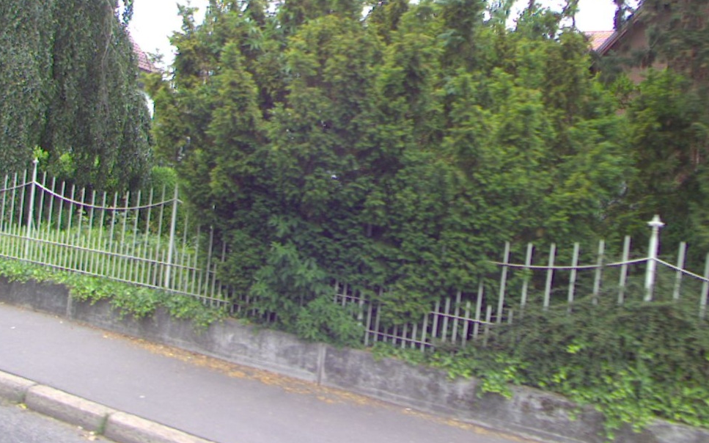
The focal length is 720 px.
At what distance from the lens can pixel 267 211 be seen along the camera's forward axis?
20.9 ft

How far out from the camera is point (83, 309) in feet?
25.0

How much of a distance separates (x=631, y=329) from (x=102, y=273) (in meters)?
5.42

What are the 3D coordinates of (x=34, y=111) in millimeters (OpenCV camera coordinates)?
(-5283, -1735, 11580)

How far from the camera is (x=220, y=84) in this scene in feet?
21.9

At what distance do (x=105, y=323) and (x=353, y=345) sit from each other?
2.88m

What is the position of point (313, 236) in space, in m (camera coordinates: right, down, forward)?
(-0.37, 0.12, 6.28)

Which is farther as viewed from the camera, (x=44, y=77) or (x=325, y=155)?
(x=44, y=77)

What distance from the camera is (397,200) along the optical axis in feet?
19.4

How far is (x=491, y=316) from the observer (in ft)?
19.4

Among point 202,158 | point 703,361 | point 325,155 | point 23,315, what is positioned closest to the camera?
point 703,361

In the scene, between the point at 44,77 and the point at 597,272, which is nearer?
the point at 597,272

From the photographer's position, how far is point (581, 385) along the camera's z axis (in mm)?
5385

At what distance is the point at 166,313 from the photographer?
23.1ft

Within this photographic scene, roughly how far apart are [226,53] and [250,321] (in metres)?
2.40

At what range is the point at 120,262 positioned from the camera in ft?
30.4

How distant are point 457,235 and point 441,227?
0.25m

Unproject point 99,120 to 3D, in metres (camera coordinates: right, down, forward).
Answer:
(-5.15, -1.95, 14.25)

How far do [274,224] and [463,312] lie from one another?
176 centimetres

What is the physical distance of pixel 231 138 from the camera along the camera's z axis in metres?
6.31

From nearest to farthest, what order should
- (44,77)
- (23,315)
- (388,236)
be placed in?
1. (388,236)
2. (23,315)
3. (44,77)

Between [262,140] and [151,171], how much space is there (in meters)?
10.5

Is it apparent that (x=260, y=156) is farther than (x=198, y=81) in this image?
No
